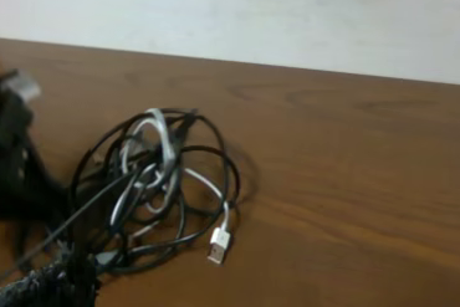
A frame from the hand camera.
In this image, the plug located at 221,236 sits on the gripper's left.
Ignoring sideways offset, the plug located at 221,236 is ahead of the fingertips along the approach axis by 20cm.
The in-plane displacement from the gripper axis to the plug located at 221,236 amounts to 5cm to the left and 15cm down.
